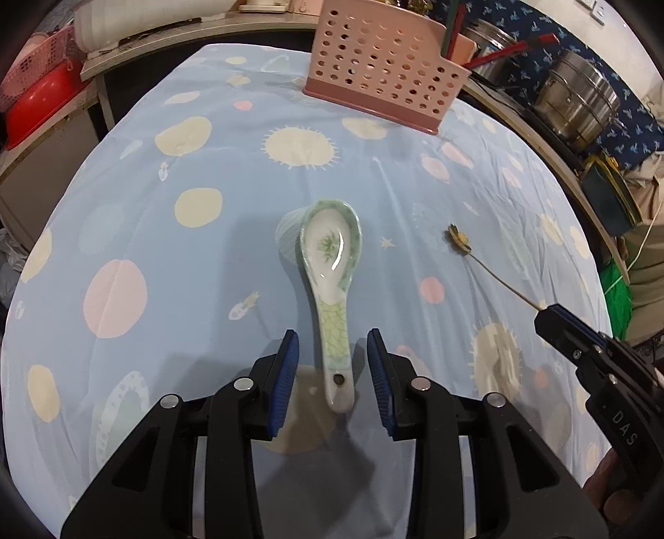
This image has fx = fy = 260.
**How far is pixel (124, 273) from where the picture was taken in m? Reply in plain English.**
About 0.114 meters from the camera.

**How far back from the lens is the blue patterned tablecloth at (174, 265) in m? Reply in plain English.**
Approximately 0.127 meters.

**Pick the nearer of pixel (491, 156) and pixel (460, 180). Reply in plain English.**
pixel (460, 180)

